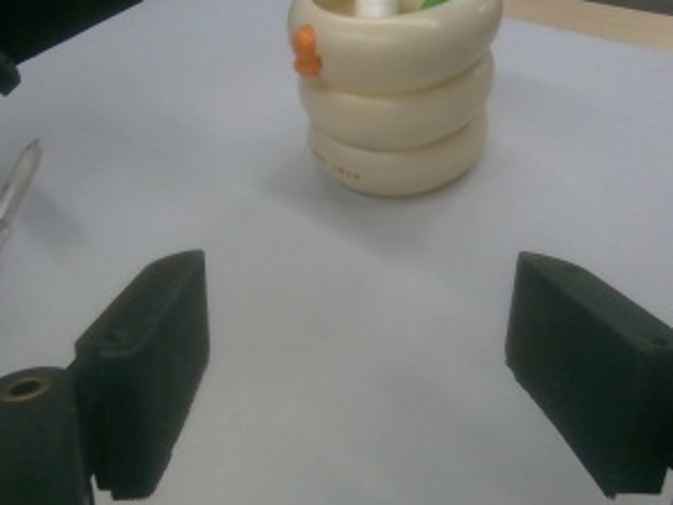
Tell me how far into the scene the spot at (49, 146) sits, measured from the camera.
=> Around 35.4 centimeters
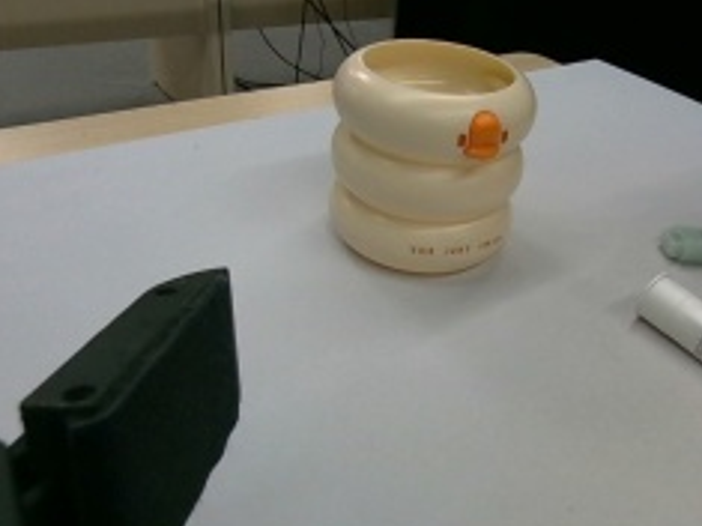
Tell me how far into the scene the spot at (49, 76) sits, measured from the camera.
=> Around 226.1 centimeters
